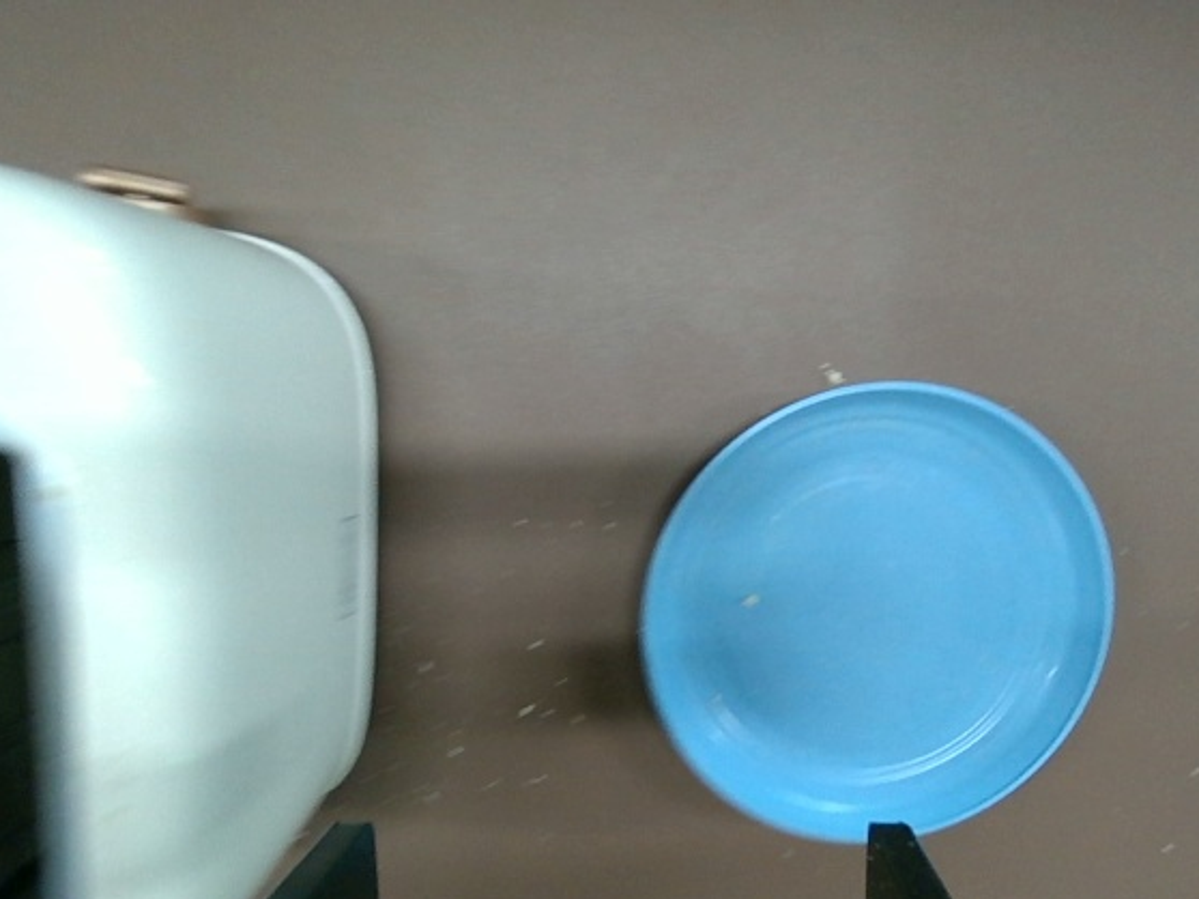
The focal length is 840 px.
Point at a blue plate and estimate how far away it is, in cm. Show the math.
Location: (877, 603)
Edge pixels: (643, 611), (1111, 611)
Apparent size = 1111 - 643 = 468 px
Real size ≈ 19.9 cm
Depth = focal length * real size / apparent size = 840 * 19.9 / 468 = 35.7 cm
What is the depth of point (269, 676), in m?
0.239
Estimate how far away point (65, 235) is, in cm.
17.5
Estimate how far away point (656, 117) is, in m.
0.325
